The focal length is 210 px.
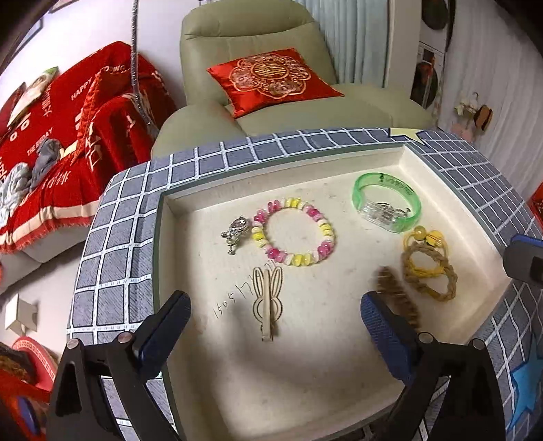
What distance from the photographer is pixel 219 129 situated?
1.631 ft

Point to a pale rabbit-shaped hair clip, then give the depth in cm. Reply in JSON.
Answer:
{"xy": [269, 300], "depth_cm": 13.9}

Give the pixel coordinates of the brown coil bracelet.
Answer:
[399, 293]

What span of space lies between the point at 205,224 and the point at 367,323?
0.155m

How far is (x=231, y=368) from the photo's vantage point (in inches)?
4.34

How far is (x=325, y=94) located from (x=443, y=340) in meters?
0.796

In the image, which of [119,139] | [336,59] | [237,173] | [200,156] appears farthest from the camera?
[336,59]

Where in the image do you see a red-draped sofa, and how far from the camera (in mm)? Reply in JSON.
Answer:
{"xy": [112, 134], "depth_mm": 494}

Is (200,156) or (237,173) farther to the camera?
(200,156)

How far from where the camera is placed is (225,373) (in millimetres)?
108

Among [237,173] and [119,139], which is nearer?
[237,173]

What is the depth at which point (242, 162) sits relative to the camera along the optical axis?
0.266m

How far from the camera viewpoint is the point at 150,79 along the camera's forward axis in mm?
865

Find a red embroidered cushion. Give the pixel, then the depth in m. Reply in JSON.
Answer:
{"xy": [273, 78], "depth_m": 0.651}

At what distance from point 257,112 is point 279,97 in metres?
0.099

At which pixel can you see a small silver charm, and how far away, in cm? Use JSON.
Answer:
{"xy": [235, 233], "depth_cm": 17.3}

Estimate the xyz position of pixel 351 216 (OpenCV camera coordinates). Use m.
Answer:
(0.073, -0.004, 0.186)

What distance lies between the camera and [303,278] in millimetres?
149

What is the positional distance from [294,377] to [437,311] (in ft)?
0.400

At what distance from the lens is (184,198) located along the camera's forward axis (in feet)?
0.626

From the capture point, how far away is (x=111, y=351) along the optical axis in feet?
0.165

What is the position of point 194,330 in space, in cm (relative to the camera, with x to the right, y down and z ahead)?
(-5.5, 7.6, 12.7)

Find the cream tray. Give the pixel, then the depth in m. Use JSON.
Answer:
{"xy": [308, 393], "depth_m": 0.097}
